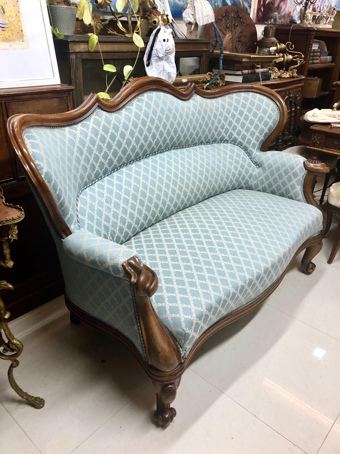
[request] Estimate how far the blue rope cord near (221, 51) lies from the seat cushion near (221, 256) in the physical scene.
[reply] 1.36 m
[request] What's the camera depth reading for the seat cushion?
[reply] 1.99 m
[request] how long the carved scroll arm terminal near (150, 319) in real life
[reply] 0.41 m
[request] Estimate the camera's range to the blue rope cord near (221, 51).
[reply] 2.75 m
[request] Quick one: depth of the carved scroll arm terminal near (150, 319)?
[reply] 1.66 m
